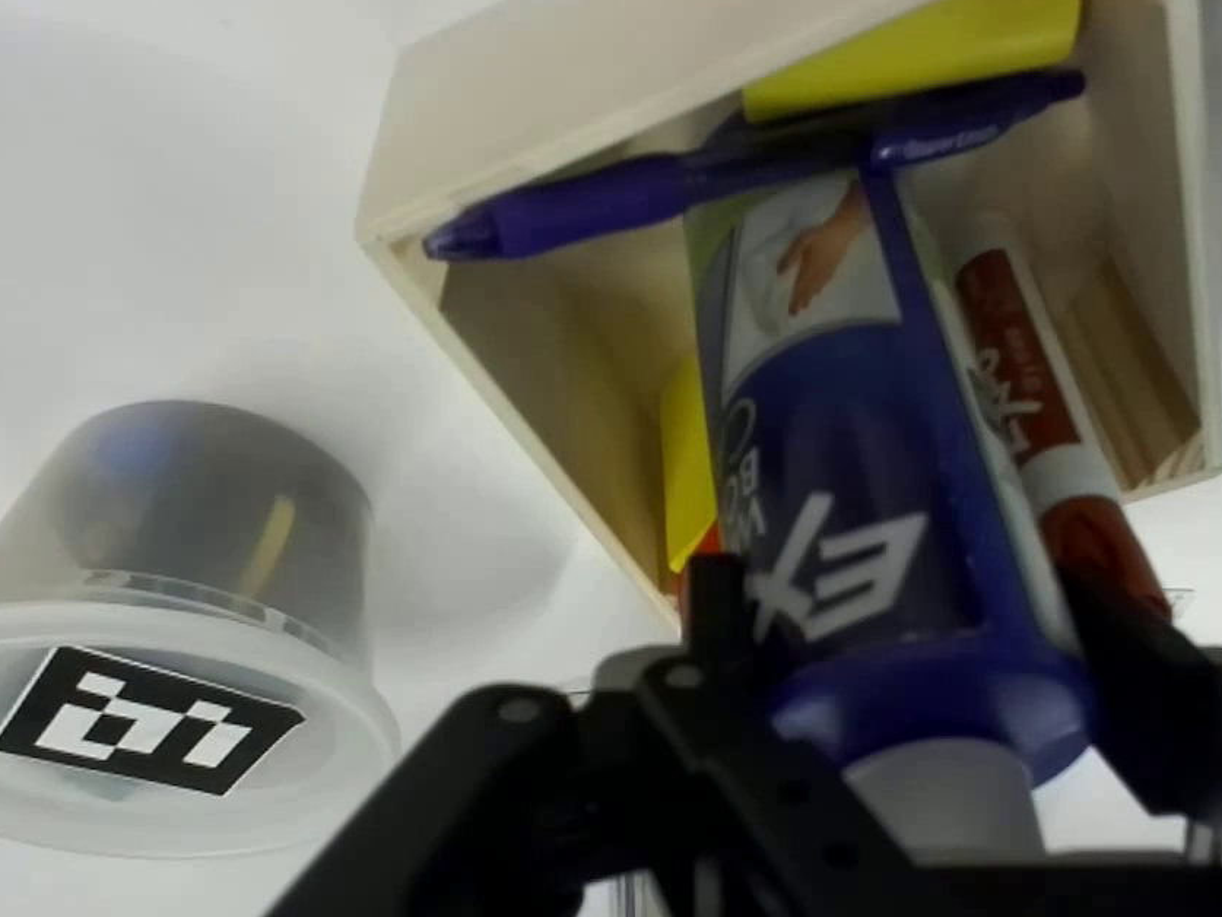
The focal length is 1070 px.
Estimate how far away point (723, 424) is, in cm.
18.3
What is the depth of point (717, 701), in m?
0.119
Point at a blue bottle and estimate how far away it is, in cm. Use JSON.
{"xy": [840, 492], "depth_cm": 15.4}
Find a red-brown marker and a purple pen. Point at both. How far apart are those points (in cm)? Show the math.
Red-brown marker: pixel (1030, 389), depth ≈ 20.3 cm
Purple pen: pixel (666, 187), depth ≈ 18.9 cm
Difference in the image plane ≈ 7.7 cm
Depth difference = 20.3 − 18.9 = 1.4 cm
Straight-line distance = √(difference in the image plane² + depth difference²) = √(7.7² + 1.4²) = 7.8 cm
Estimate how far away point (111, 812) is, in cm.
28.6
